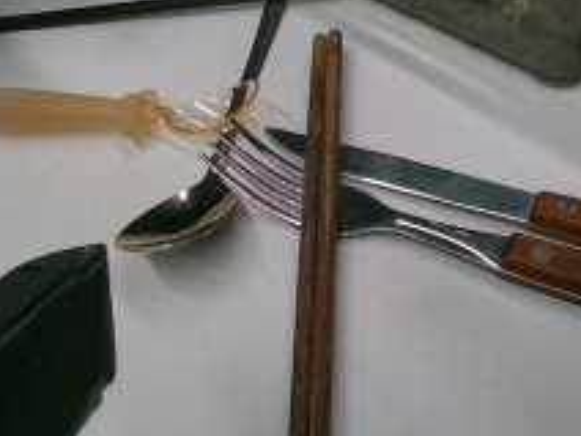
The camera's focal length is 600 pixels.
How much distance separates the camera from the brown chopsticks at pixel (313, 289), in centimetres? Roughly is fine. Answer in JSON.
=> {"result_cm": 18}
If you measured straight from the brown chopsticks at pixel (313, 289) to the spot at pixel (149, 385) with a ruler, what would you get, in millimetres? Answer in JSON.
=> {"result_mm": 54}
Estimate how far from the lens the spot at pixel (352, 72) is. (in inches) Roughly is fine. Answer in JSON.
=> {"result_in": 10}
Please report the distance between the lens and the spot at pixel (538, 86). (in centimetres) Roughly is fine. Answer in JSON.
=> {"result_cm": 23}
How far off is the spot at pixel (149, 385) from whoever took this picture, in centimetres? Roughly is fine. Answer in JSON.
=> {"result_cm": 17}
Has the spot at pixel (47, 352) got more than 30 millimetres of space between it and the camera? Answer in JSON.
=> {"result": true}
